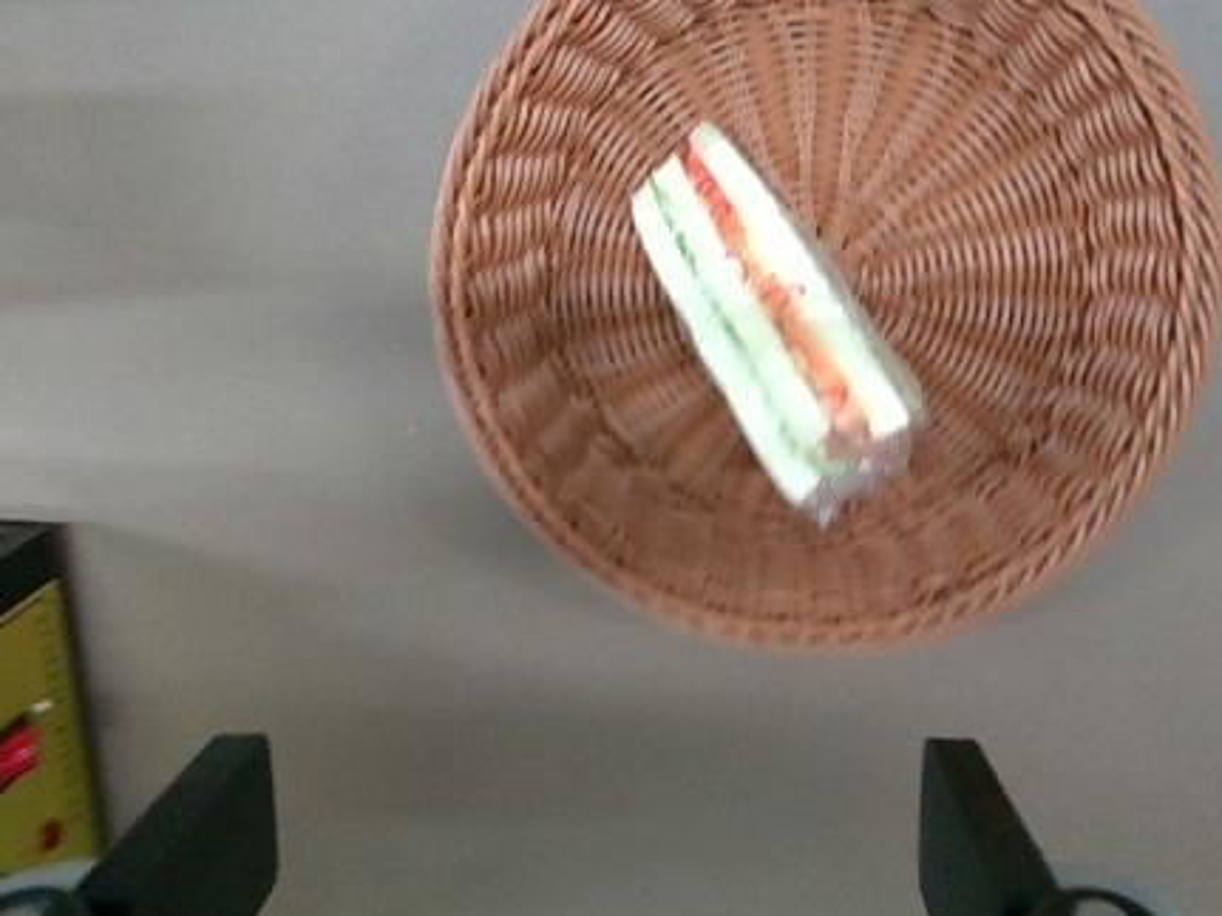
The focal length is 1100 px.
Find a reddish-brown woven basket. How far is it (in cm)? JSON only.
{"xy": [1078, 188], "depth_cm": 43.5}
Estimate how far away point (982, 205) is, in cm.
43.6
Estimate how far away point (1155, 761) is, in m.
0.518
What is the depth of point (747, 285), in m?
0.383
